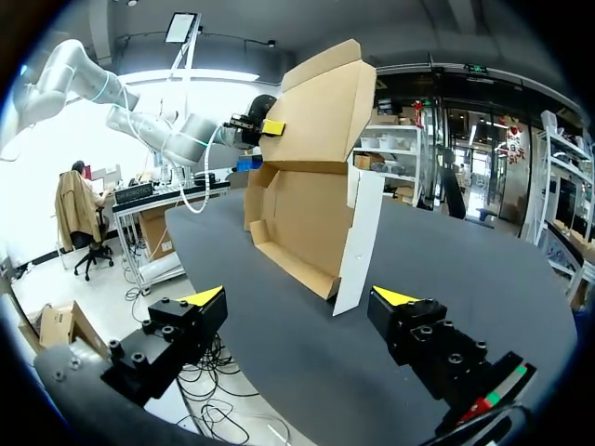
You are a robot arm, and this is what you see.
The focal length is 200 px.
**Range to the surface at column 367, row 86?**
159 millimeters.

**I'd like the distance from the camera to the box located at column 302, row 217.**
297 millimeters.

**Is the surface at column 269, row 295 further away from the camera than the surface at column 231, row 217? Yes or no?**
No.

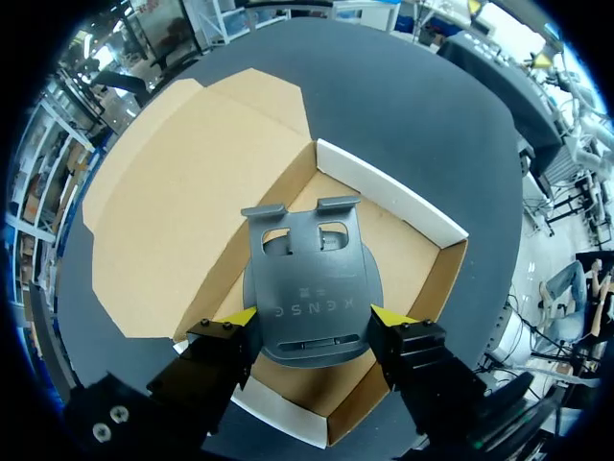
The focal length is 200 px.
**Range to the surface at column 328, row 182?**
180 millimeters.

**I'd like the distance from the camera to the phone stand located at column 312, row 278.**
106 millimeters.

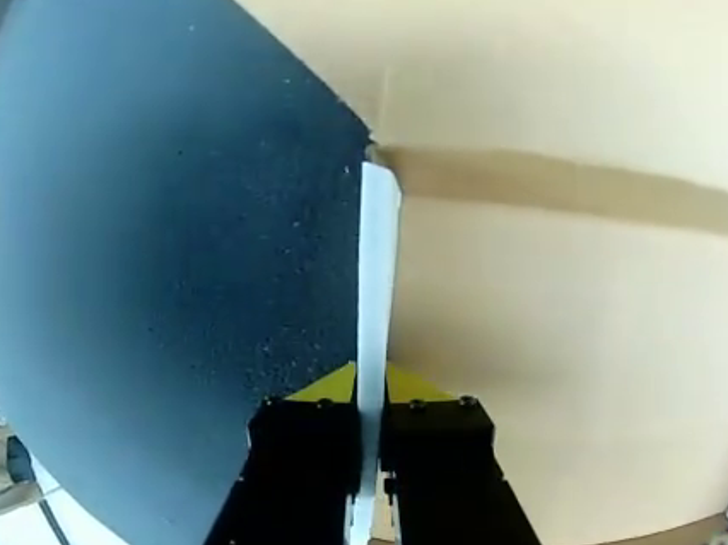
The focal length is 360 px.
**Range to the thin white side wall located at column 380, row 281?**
85 millimeters.

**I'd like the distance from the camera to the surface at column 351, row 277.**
114 millimeters.

